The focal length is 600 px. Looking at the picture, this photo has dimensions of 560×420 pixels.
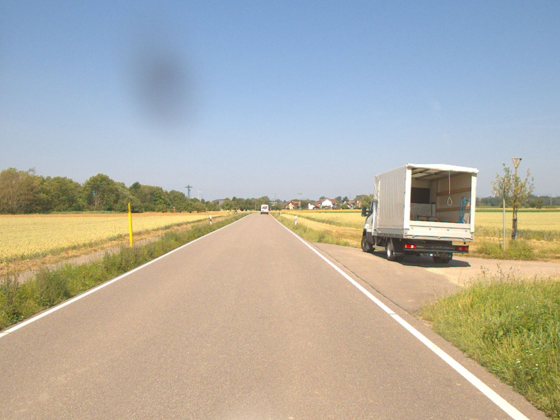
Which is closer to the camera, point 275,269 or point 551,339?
point 551,339

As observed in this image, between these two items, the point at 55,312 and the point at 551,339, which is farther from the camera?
the point at 55,312

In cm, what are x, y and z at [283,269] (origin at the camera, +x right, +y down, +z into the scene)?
(10, 141, 1501)

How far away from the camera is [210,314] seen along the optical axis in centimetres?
877

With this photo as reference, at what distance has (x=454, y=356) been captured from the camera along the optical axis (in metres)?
6.44

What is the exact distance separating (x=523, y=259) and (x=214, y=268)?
1133 cm

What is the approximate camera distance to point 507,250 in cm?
2232

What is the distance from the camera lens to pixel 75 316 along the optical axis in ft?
29.4

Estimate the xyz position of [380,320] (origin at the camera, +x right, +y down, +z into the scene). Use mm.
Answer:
(1386, 1455, 8378)

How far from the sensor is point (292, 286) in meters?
11.9

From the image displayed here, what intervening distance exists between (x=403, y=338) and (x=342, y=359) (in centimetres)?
135

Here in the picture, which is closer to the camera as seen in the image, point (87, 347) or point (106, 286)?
point (87, 347)

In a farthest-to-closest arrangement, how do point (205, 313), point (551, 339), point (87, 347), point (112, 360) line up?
point (205, 313), point (87, 347), point (112, 360), point (551, 339)

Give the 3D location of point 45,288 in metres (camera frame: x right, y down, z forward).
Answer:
(-3.91, 1.25, 10.07)

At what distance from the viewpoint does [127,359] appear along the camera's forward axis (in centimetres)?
620

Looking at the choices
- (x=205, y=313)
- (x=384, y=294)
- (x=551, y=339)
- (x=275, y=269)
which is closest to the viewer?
(x=551, y=339)

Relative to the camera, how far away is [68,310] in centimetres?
961

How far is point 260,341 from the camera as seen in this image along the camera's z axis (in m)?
6.91

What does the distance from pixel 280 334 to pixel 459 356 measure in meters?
2.09

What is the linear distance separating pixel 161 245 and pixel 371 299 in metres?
14.0

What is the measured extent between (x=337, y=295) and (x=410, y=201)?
1160 cm

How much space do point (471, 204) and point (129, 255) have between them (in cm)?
1007

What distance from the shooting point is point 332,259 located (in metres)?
18.3
